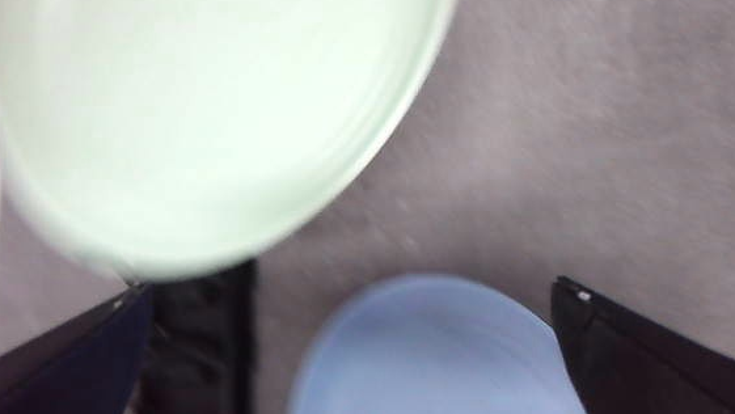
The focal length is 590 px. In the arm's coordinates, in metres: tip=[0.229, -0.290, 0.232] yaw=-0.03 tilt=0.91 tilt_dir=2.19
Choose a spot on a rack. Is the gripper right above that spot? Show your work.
Rack: pixel (201, 377)
Where the gripper would land: (352, 300)
Gap right in the image ≈ -0.008 m
Gap up in the image ≈ -0.016 m
Image right, in the arm's axes = (cos(yaw), sin(yaw)) = (cos(-0.03), sin(-0.03)) = (1.000, -0.030)
Image up, in the arm's axes = (-sin(yaw), cos(yaw)) = (0.030, 1.000)
Move = gap right × image right + gap up × image up = -0.008 × (1.000, -0.030) + (-0.016) × (0.030, 1.000) = (-0.008, -0.016) m
Goal = tip + move = (0.229, -0.290) + (-0.008, -0.016) = (0.221, -0.306) m
Distance to move = √((-0.008)² + (-0.016)²) = 0.018 m
Lined up (within 0.02 m)? 0.018 < 0.02, so yes
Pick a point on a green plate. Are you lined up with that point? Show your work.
Green plate: pixel (214, 62)
Where the gripper would land: (352, 300)
Gap right in the image ≈ -0.094 m
Gap up in the image ≈ 0.106 m
Image right, in the arm's axes = (cos(yaw), sin(yaw)) = (cos(-0.03), sin(-0.03)) = (1.000, -0.030)
Image up, in the arm's axes = (-sin(yaw), cos(yaw)) = (0.030, 1.000)
Move = gap right × image right + gap up × image up = -0.094 × (1.000, -0.030) + 0.106 × (0.030, 1.000) = (-0.091, 0.109) m
Goal = tip + move = (0.229, -0.290) + (-0.091, 0.109) = (0.138, -0.181) m
Distance to move = √((-0.091)² + 0.109²) = 0.142 m
Lined up (within 0.02 m)? 0.142 ≥ 0.02, so no
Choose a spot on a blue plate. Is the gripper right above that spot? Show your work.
Blue plate: pixel (448, 402)
Where the gripper would land: (352, 300)
Gap right in the image ≈ -0.097 m (as if seen from straight overhead; perspective puts the point's pixel right of the landing spot)
Gap up in the image ≈ -0.030 m
Image right, in the arm's axes = (cos(yaw), sin(yaw)) = (cos(-0.03), sin(-0.03)) = (1.000, -0.030)
Image up, in the arm's axes = (-sin(yaw), cos(yaw)) = (0.030, 1.000)
Move = gap right × image right + gap up × image up = -0.097 × (1.000, -0.030) + (-0.030) × (0.030, 1.000) = (-0.098, -0.027) m
Goal = tip + move = (0.229, -0.290) + (-0.098, -0.027) = (0.131, -0.317) m
Distance to move = √((-0.098)² + (-0.027)²) = 0.102 m
Lined up (within 0.02 m)? 0.102 ≥ 0.02, so no
